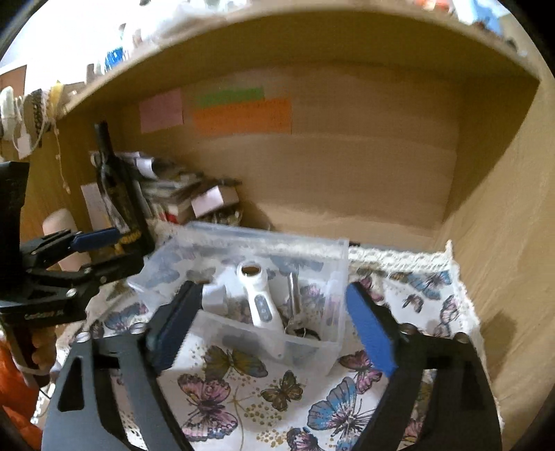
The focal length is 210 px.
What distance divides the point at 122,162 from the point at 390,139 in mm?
483

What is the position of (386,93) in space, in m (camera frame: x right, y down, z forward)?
(0.187, -0.225, 0.261)

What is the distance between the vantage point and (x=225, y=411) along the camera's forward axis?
0.157 m

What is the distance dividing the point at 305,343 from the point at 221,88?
42.7cm

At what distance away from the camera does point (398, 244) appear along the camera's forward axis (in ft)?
1.279

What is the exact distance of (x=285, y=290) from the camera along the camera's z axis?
0.306 meters

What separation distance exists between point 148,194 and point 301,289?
0.328 metres

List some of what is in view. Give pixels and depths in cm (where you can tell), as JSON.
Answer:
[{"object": "small white block", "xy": [213, 295], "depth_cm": 25.2}, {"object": "dark bottle", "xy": [117, 194], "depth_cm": 31.1}, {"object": "butterfly-print cloth", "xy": [242, 392], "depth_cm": 17.7}, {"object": "wooden shelf alcove", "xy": [347, 180], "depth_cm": 36.7}, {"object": "clear plastic bin", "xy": [332, 273]}]

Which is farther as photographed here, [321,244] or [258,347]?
[321,244]

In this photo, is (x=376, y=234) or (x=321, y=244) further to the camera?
(x=376, y=234)

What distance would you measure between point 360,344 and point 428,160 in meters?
0.320

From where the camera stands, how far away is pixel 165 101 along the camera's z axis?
14.82 inches

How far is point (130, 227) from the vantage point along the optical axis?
1.139 feet

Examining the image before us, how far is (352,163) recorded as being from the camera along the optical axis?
34.7 cm

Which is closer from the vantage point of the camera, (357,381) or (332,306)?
(357,381)

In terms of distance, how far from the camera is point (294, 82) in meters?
0.300

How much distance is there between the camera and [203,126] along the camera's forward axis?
1.280 ft

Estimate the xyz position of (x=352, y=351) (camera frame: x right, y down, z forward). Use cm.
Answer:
(9.4, 14.2, 21.1)
